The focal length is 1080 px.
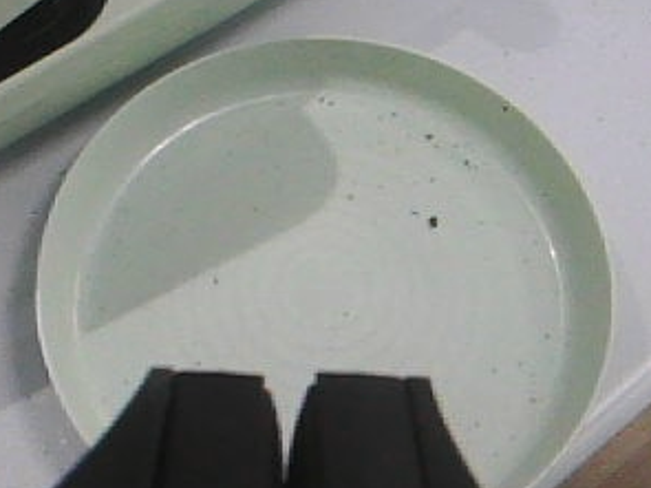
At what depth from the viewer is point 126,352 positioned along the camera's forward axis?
13.73 inches

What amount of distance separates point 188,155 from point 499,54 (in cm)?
12.8

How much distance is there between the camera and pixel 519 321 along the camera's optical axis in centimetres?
36.1

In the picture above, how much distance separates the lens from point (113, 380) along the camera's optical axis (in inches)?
13.51

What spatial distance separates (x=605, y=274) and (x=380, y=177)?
0.084 metres

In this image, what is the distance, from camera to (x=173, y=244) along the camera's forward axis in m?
0.368

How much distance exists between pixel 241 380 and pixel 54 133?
0.298 m

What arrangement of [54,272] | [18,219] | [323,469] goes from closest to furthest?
[323,469] → [54,272] → [18,219]

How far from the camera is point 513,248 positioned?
373 mm

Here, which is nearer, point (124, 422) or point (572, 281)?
point (124, 422)

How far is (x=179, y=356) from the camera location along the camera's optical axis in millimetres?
350

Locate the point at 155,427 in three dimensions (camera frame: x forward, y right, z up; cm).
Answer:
(10.2, -1.6, -1.7)

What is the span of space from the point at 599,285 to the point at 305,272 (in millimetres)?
96

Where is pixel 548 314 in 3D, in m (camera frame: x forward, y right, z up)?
(0.362, 0.074, -0.023)

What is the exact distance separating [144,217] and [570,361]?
15.0 centimetres

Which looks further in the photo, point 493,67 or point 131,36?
point 493,67

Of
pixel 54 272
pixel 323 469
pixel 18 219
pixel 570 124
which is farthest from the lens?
pixel 570 124

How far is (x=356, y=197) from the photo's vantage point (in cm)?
38.0

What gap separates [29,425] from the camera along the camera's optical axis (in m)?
0.343

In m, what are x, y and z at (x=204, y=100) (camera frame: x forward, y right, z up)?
(0.388, -0.044, 0.052)

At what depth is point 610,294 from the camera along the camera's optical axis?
35.1 cm

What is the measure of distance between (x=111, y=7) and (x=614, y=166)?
0.615 feet
